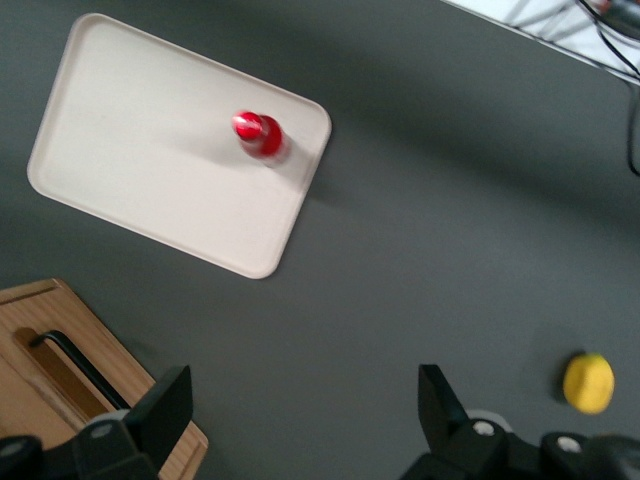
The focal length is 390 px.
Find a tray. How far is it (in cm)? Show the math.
Location: (130, 170)
Opposite edges: (50, 95), (304, 198)
Size in the image = √((304 − 50)² + (198 − 95)²) = 274 px
True size ≈ 38.9 cm
Distance = focal length × true size / size in the image = 390 × 38.9 / 274 = 55.4 cm
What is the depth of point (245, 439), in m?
0.597
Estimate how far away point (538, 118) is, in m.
0.554
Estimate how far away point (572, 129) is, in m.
0.555
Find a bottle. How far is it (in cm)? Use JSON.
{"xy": [258, 133], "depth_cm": 38.3}
